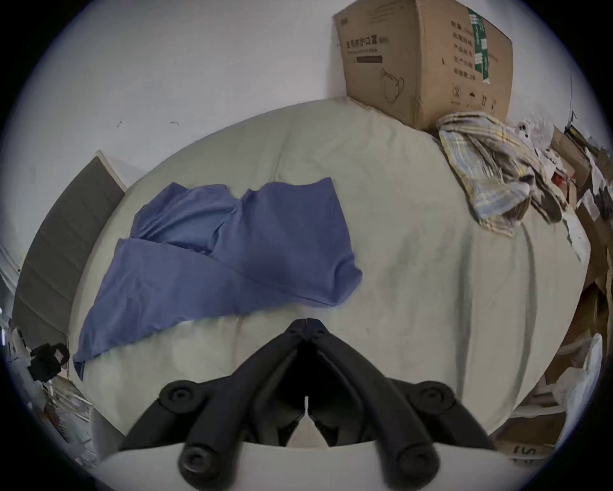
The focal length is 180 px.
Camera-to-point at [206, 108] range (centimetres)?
66.1 cm.

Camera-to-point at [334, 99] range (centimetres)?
71.0 cm.

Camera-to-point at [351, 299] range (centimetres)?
17.1 cm.

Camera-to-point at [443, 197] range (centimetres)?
22.5 cm.

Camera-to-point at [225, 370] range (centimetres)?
14.8 cm.

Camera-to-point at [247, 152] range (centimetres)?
43.8 cm.

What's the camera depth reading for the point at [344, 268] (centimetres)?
19.2 cm.

